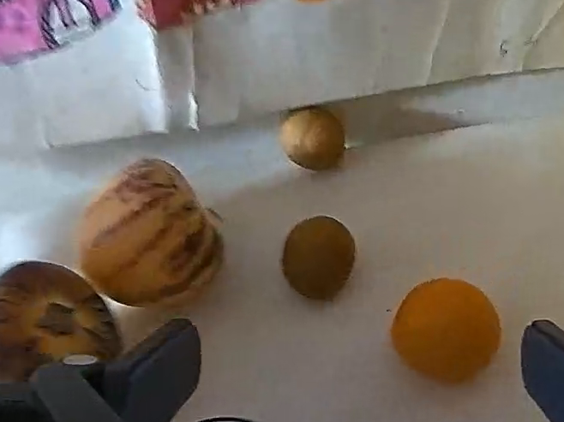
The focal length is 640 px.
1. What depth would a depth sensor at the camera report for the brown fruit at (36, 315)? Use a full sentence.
From the lens, the brown fruit at (36, 315) is about 17.2 cm away.
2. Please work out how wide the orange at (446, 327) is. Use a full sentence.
The orange at (446, 327) is roughly 3.3 cm across.
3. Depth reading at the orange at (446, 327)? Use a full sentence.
The estimated depth of the orange at (446, 327) from the camera is 19.1 cm.
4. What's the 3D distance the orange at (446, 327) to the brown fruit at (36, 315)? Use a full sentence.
Measured point to point, the orange at (446, 327) and the brown fruit at (36, 315) are 12.5 cm apart.
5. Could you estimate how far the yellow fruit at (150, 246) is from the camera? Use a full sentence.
The yellow fruit at (150, 246) is at a depth of 19.7 cm.
